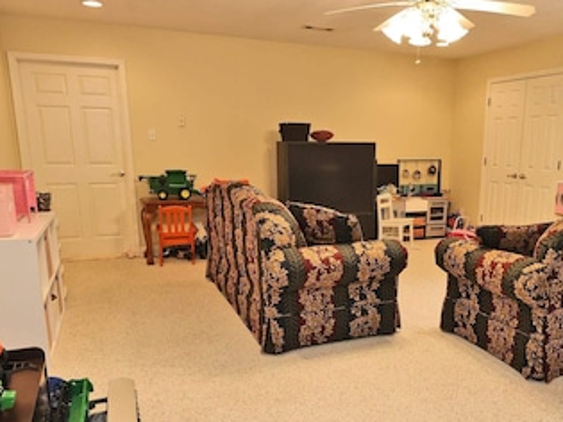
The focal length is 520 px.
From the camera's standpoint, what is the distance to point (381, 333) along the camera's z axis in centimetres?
335

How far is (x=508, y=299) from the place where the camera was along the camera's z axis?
9.06 ft

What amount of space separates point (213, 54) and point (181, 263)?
7.59ft

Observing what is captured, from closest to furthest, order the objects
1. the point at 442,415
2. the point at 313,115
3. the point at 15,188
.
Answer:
the point at 442,415
the point at 15,188
the point at 313,115

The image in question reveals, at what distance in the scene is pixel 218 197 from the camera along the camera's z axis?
427 cm

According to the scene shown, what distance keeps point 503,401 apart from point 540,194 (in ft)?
12.9

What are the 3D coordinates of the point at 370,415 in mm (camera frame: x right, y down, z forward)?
(432, 981, 2357)

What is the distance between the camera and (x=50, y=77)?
5.60 m

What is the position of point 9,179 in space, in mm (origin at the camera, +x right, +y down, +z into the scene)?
(-1695, -176, 3590)

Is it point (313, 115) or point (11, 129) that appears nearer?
point (11, 129)

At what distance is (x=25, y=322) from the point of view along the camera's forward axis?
9.78 ft

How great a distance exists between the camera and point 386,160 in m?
7.00

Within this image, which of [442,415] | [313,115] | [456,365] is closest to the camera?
[442,415]

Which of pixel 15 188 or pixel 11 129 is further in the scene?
pixel 11 129

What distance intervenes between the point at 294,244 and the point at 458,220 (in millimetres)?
4227

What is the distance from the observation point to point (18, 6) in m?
5.13

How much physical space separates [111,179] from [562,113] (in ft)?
16.0

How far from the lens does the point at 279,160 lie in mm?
6249

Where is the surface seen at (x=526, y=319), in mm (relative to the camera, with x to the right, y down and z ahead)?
(1341, 589, 2634)

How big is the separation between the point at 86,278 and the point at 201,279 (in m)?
1.06

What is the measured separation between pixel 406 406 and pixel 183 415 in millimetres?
1081

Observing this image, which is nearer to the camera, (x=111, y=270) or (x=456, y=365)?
(x=456, y=365)

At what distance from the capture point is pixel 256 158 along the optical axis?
6336 millimetres
